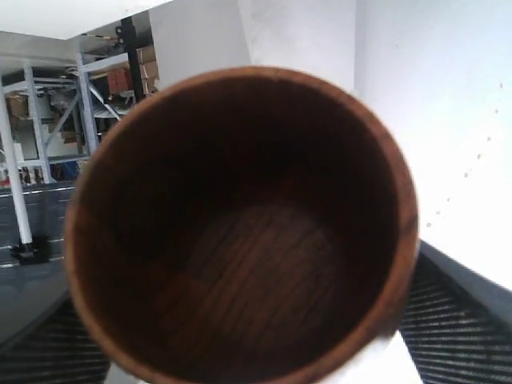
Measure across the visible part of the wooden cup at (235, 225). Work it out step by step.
Actual span ~ 7.4 cm
Edges: (66, 225), (418, 225)
Apparent span = 418 - 66 = 352 px
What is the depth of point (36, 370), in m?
0.076
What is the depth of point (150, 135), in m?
0.099
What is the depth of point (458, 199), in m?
0.491
